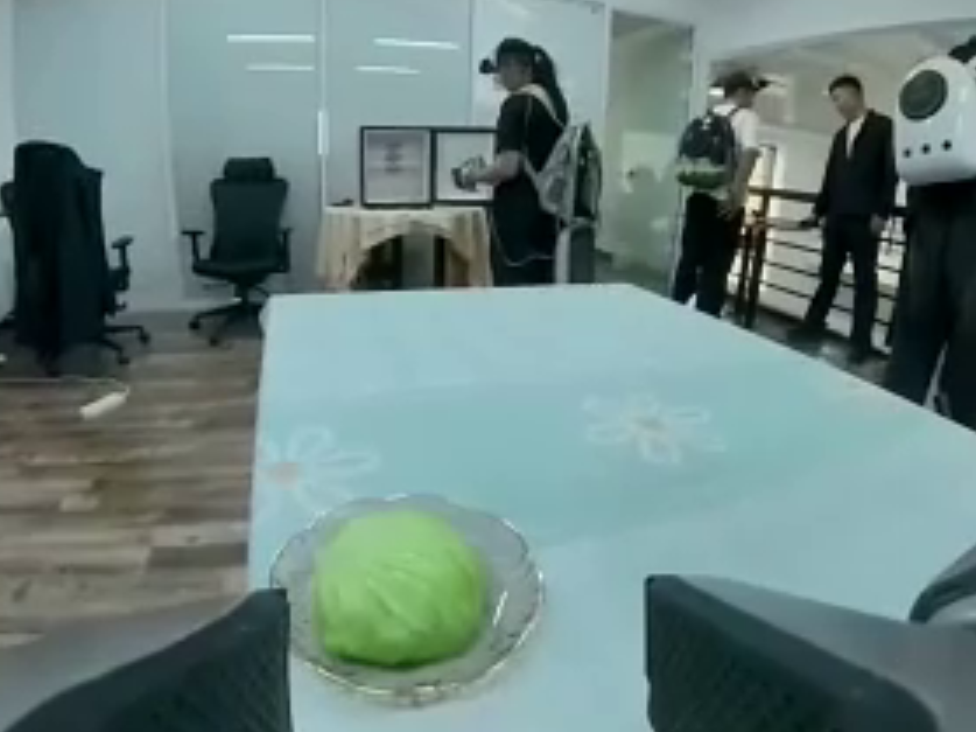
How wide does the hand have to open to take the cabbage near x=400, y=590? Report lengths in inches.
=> That'd be about 3.6 in.
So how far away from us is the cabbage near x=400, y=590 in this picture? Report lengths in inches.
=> Roughly 10.2 in.
